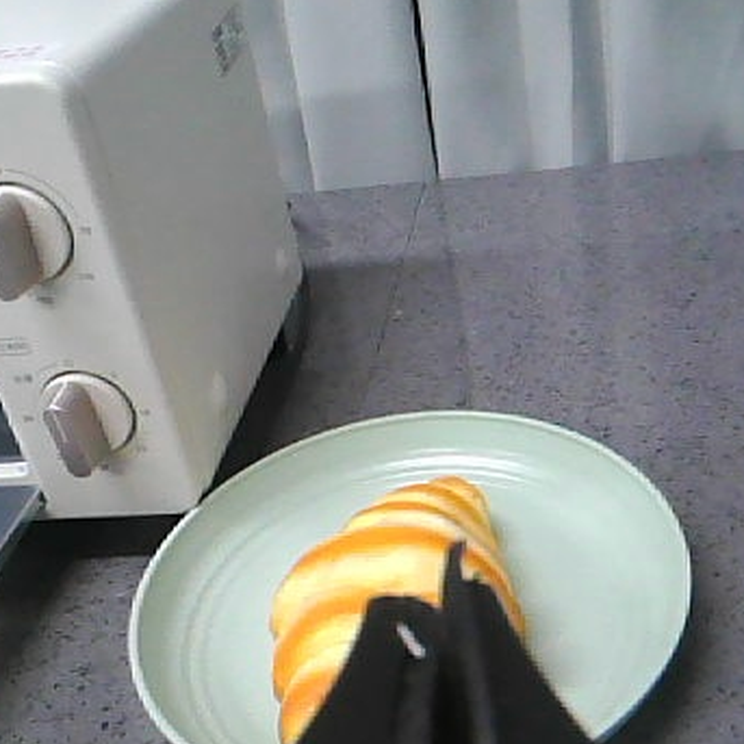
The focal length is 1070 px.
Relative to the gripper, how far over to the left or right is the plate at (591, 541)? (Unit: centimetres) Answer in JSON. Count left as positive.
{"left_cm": -6.2}
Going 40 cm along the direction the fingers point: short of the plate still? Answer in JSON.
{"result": false}
